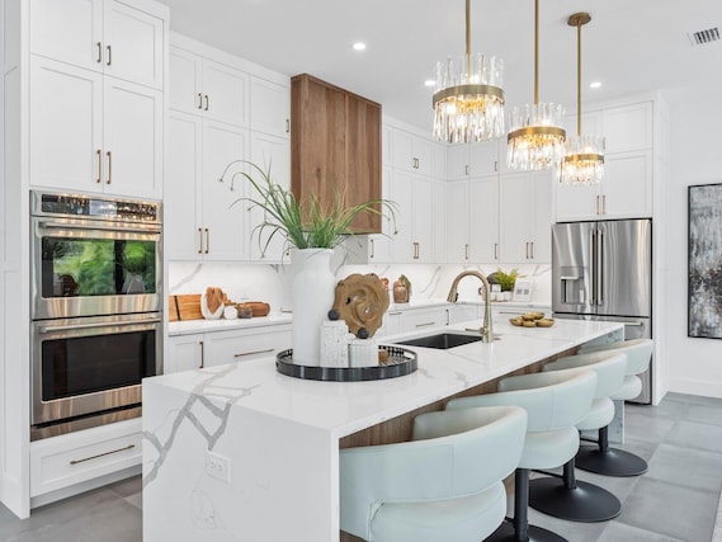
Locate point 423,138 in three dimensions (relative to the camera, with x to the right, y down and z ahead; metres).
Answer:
(0.73, -1.56, 6.33)

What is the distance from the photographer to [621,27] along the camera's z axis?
366 centimetres

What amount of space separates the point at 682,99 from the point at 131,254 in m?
5.16

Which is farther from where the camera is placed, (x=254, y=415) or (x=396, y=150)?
(x=396, y=150)

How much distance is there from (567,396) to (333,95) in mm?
3649

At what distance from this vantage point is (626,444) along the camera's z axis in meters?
3.85

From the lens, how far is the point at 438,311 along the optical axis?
6.19m

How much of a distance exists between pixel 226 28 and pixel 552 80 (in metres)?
2.80

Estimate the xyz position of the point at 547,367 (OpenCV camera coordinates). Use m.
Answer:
(1.07, 0.55, 3.06)

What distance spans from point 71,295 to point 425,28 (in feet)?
9.31

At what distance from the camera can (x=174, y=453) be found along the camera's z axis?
1823 mm

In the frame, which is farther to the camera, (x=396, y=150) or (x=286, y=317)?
(x=396, y=150)

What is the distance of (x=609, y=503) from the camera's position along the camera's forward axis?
2.87 metres

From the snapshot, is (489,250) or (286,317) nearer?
(286,317)

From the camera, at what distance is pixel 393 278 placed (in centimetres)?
652

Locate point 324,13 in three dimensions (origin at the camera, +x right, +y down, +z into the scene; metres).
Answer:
(-0.24, -1.69, 3.52)

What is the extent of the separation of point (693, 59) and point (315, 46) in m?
2.97

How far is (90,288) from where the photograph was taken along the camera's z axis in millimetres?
3089

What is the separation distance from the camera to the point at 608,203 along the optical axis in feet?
17.0

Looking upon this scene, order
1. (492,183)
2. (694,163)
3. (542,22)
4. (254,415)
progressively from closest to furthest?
(254,415) → (542,22) → (694,163) → (492,183)

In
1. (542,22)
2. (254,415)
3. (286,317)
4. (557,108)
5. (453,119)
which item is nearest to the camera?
(254,415)

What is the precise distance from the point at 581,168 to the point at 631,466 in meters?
1.92

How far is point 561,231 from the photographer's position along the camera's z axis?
5.42 meters
